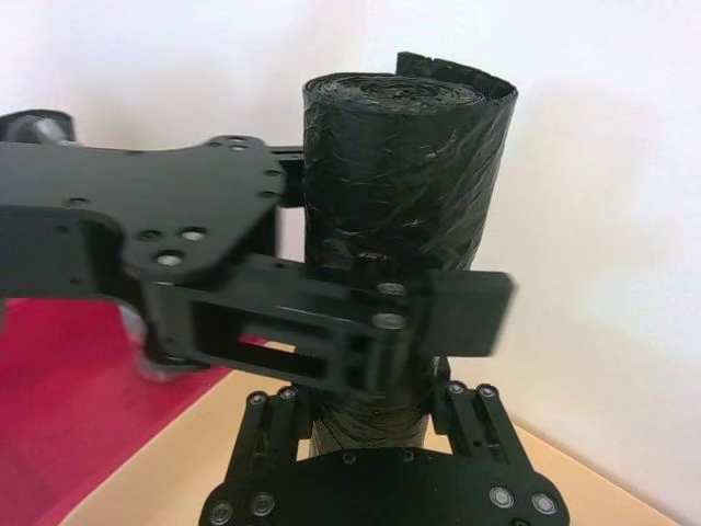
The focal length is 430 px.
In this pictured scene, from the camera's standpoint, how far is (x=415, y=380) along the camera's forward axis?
138 millimetres

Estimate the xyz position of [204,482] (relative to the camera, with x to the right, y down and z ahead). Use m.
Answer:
(-0.101, 0.154, 0.300)

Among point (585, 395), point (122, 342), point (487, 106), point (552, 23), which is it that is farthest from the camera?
point (122, 342)

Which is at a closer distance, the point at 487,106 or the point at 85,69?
the point at 487,106

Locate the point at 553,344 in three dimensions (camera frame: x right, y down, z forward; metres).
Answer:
(0.127, 0.050, 0.265)

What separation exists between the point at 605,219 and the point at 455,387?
13.4 cm

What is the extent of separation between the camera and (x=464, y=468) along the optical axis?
0.108 metres

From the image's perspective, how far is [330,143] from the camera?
3.85 inches

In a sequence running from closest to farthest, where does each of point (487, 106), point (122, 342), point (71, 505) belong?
point (487, 106), point (71, 505), point (122, 342)

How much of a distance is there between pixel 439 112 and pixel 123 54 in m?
0.386

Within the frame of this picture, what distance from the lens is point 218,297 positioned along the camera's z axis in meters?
0.078

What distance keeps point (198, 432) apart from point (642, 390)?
0.891 feet

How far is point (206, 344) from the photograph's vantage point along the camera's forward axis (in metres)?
0.085

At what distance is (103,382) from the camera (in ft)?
1.157

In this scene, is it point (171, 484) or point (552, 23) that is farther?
point (171, 484)

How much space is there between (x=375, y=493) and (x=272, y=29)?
0.278 m

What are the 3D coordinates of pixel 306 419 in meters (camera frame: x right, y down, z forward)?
(-0.014, 0.053, 0.146)

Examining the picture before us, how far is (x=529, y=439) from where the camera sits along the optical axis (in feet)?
0.960

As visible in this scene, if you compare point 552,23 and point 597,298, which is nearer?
point 552,23

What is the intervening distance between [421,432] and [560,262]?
142mm

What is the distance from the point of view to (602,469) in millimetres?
285

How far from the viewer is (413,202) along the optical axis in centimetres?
9.8

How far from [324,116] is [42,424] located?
355 mm
